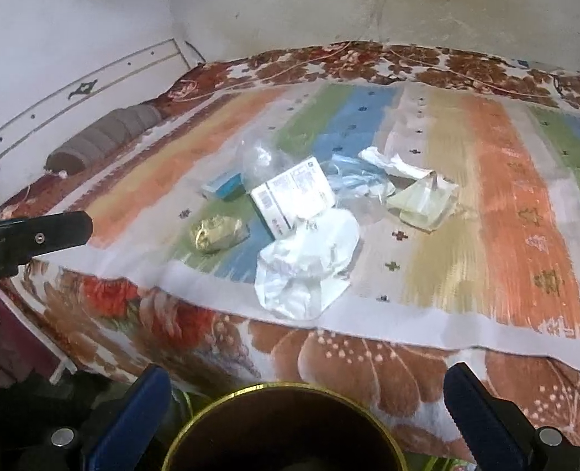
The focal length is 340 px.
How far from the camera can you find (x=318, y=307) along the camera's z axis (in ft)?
1.07

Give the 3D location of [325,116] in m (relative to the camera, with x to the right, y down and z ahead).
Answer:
(0.081, -0.289, 0.781)

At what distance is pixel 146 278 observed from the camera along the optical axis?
0.42 meters

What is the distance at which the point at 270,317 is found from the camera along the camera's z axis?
339 millimetres

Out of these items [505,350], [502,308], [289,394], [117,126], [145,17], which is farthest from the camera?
[145,17]

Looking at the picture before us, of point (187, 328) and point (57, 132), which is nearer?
point (187, 328)

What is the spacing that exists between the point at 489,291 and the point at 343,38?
4.097ft

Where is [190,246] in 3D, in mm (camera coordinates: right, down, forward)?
(-134, 13, 445)

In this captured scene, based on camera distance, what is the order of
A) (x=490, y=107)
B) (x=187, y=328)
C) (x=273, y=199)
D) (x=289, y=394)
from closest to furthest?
1. (x=289, y=394)
2. (x=187, y=328)
3. (x=273, y=199)
4. (x=490, y=107)

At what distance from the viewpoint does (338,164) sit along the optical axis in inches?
19.37

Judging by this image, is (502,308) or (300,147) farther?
(300,147)

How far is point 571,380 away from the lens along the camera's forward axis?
211mm

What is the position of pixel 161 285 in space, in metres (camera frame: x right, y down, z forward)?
(-0.158, 0.059, 0.393)

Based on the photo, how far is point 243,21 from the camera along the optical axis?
4.277 feet

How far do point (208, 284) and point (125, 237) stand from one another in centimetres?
21.5

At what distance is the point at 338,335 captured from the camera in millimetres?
307

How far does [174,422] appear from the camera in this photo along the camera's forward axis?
0.52 metres

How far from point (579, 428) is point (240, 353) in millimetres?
363

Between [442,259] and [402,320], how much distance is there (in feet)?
0.34

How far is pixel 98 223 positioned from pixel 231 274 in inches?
13.22

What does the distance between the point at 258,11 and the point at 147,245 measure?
1260 mm

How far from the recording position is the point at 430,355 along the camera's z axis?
27.1cm

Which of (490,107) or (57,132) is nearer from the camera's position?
(490,107)
